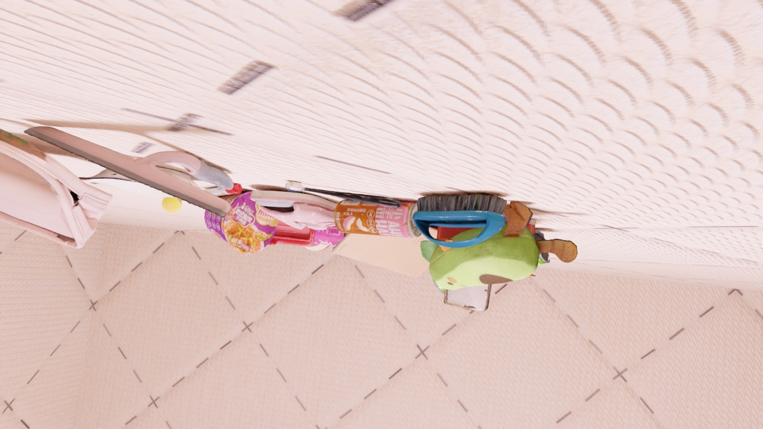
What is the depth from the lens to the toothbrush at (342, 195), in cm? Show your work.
Edges: (285, 184), (400, 203)
Actual size across the view ≈ 17.6 cm
Size in the image = √((400 − 285)² + (203 − 184)²) = 117 px
Focal length ≈ 550 px
Distance = focal length × actual size ÷ size in the image = 550 × 17.6 ÷ 117 = 82.7 cm
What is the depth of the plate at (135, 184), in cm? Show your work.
Edges: (94, 175), (196, 185)
Actual size across the view ≈ 15.7 cm
Size in the image = √((196 − 94)² + (185 − 175)²) = 102 px
Distance = focal length × actual size ÷ size in the image = 550 × 15.7 ÷ 102 = 84.7 cm
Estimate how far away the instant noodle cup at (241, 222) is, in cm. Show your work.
Edges: (223, 196), (268, 244)
Actual size across the view ≈ 11.9 cm
Size in the image = √((268 − 223)² + (244 − 196)²) = 66 px
Distance = focal length × actual size ÷ size in the image = 550 × 11.9 ÷ 66 = 99.2 cm
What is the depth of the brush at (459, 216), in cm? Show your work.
Edges: (413, 221), (505, 218)
Actual size across the view ≈ 12.6 cm
Size in the image = √((505 − 413)² + (221 − 218)²) = 92 px
Distance = focal length × actual size ÷ size in the image = 550 × 12.6 ÷ 92 = 75.3 cm
